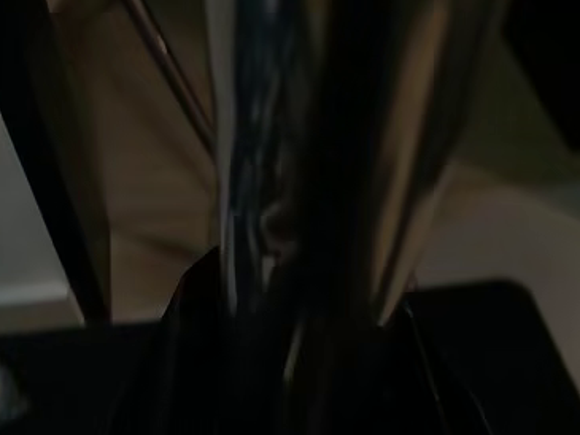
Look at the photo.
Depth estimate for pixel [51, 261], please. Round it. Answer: about 28 inches
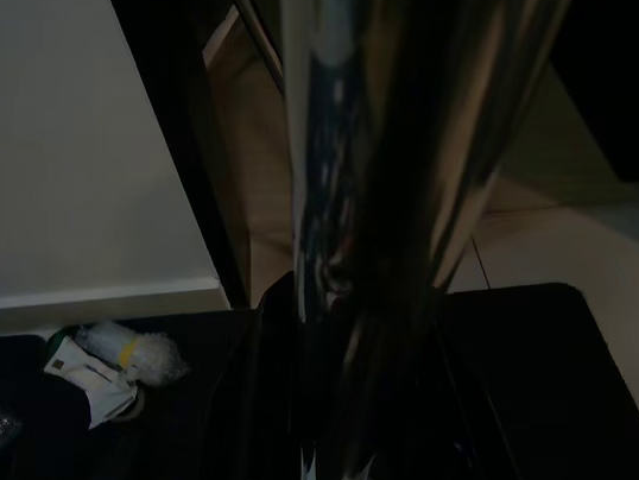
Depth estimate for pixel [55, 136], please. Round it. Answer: about 19 inches
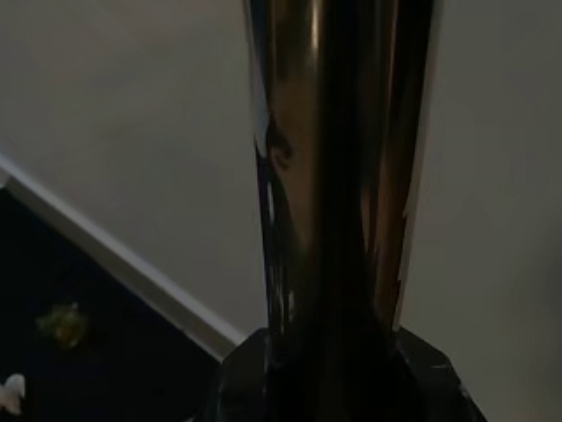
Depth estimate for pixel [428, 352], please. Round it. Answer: about 3 inches
